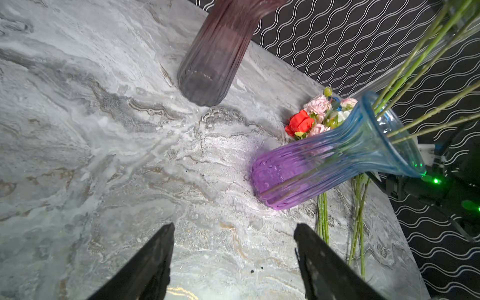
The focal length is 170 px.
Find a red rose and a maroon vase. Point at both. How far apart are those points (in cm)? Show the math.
Red rose: at (300, 121), depth ≈ 44.0 cm
Maroon vase: at (209, 67), depth ≈ 27.6 cm
Gap in the image plane ≈ 22.3 cm
Depth gap = 44.0 - 27.6 = 16.4 cm
Straight-line distance = √(gap in the image plane² + depth gap²) = √(22.3² + 16.4²) = 27.7 cm
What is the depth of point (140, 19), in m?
0.362
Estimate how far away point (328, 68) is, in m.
0.711
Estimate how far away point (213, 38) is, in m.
0.248
